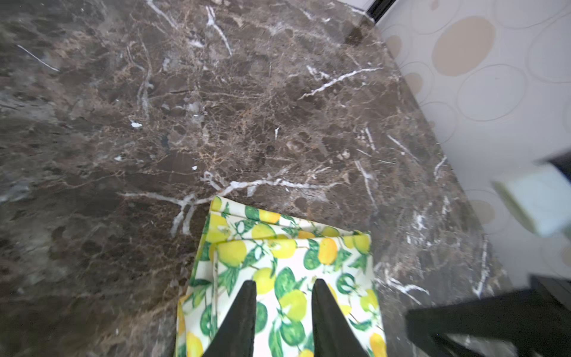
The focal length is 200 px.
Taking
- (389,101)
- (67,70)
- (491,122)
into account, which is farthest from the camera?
(491,122)

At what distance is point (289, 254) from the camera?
171 mm

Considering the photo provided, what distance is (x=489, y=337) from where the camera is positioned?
116 millimetres

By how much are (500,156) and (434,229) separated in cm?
26.5

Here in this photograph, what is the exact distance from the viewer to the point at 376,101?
373 mm

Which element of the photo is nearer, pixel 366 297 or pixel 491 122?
pixel 366 297

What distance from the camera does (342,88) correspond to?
333mm

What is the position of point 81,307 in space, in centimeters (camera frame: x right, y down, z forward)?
(-12.4, 7.4, 12.3)

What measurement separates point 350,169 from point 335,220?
77mm

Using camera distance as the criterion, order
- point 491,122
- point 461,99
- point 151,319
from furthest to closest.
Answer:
point 461,99, point 491,122, point 151,319

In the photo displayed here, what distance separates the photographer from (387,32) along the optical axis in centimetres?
54.1

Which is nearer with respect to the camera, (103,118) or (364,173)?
(103,118)

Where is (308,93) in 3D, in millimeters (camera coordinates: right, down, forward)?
(36, -115, 290)

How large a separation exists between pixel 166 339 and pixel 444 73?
2.149ft

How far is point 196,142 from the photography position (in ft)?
0.62

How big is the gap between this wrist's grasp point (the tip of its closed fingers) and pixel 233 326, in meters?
0.03

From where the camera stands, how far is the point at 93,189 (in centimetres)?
14.3

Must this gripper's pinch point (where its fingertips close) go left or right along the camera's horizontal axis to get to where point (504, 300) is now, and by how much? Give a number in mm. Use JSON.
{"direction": "right", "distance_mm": 140}

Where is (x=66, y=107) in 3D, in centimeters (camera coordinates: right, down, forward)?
(-16.4, -5.0, 15.1)

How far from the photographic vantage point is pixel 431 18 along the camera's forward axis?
465 mm

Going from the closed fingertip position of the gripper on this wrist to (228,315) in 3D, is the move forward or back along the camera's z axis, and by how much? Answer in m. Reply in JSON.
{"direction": "back", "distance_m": 0.022}

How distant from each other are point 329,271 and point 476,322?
0.10m

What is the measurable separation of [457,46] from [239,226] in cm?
58.9

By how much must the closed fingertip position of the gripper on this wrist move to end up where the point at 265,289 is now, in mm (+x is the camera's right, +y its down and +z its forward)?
(-13, 32, 65)

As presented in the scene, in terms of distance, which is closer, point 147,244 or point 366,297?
point 147,244

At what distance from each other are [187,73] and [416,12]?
1.878 feet

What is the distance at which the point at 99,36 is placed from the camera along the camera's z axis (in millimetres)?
179
